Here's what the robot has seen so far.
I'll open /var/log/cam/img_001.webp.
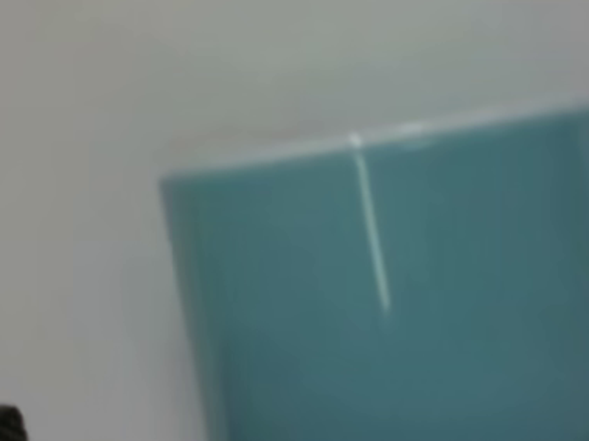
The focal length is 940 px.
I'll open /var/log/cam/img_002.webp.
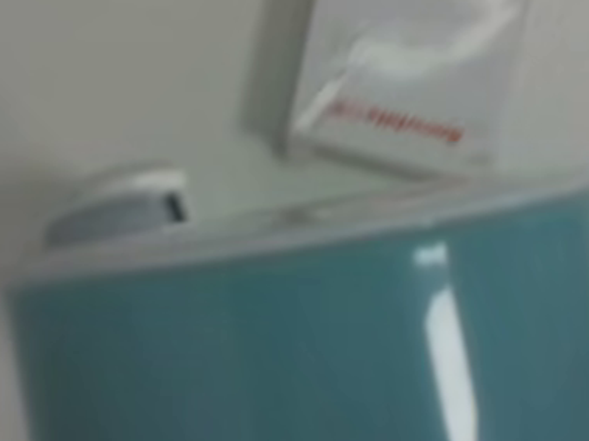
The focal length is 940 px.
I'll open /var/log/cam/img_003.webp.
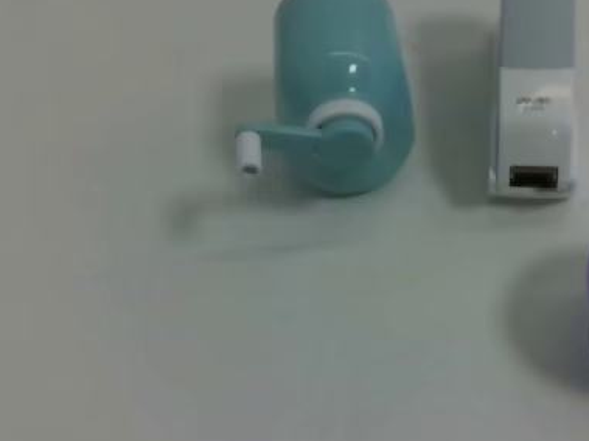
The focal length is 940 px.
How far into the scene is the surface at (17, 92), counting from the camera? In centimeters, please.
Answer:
56.6
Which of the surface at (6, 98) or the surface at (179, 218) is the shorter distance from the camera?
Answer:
surface at (179, 218)
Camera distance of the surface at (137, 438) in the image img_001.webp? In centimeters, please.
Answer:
21.5
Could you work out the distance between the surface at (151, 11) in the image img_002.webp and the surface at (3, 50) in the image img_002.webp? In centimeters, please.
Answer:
6.0
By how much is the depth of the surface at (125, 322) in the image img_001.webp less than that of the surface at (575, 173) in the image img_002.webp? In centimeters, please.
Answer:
16.3
